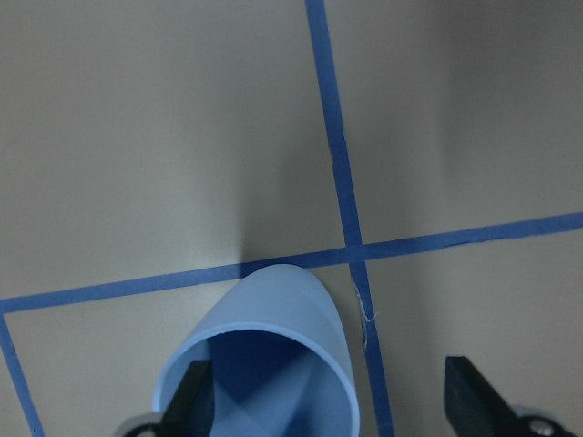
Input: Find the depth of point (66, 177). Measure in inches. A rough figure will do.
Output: approx. 11 inches
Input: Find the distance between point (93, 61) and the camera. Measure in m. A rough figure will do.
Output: approx. 0.25 meters
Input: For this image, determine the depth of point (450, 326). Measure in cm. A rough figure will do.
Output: approx. 27 centimeters
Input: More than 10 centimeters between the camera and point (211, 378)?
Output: yes
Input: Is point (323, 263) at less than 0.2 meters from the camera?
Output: no
